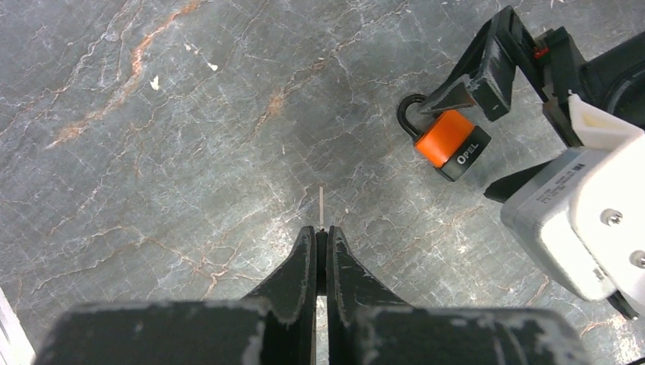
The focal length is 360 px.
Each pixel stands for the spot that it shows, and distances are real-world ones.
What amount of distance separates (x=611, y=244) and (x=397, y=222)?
193 millimetres

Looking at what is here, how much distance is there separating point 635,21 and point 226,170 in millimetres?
360

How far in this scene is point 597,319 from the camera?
0.314 metres

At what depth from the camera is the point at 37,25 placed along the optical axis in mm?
277

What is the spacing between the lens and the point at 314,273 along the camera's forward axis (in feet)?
0.314

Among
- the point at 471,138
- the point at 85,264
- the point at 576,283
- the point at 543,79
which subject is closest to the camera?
the point at 576,283

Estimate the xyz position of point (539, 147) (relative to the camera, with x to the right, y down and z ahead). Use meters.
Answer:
(0.185, -0.029, 0.298)

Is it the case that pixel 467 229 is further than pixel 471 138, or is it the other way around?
pixel 467 229

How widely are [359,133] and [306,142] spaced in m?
0.044

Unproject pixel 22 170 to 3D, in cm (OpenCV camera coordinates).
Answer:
(-23.9, -1.0, 28.6)

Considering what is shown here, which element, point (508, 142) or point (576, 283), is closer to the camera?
point (576, 283)

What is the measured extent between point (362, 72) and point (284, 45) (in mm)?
65

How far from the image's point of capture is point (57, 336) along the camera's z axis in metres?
0.032

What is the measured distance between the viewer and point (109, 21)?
10.95 inches

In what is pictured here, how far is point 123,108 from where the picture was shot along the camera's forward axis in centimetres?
28.4

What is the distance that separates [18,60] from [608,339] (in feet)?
1.808

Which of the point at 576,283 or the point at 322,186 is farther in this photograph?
the point at 322,186

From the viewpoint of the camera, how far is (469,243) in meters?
0.303

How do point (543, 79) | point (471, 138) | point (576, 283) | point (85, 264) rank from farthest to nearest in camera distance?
point (85, 264), point (471, 138), point (543, 79), point (576, 283)

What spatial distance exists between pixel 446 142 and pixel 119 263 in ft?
0.925

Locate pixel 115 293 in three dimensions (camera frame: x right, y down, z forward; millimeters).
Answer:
(-173, 93, 297)

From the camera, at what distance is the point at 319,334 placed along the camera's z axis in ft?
0.284

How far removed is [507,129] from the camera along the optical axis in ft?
0.971
